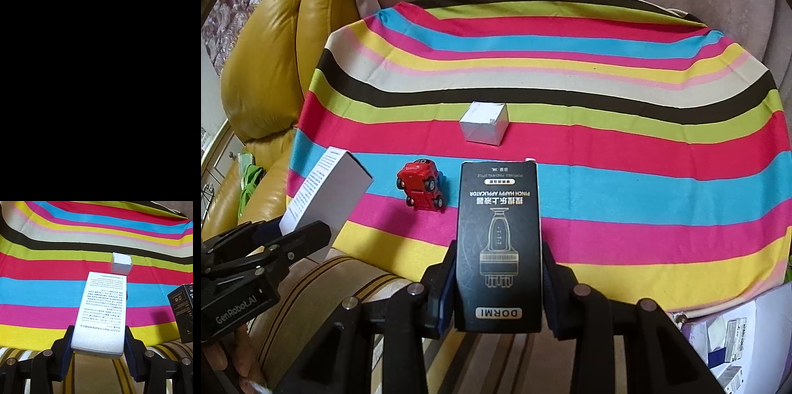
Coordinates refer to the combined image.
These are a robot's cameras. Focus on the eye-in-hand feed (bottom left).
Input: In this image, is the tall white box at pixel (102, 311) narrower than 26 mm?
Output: No
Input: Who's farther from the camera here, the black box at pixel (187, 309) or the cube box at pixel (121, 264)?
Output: The cube box
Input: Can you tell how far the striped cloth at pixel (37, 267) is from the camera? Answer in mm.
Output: 271 mm
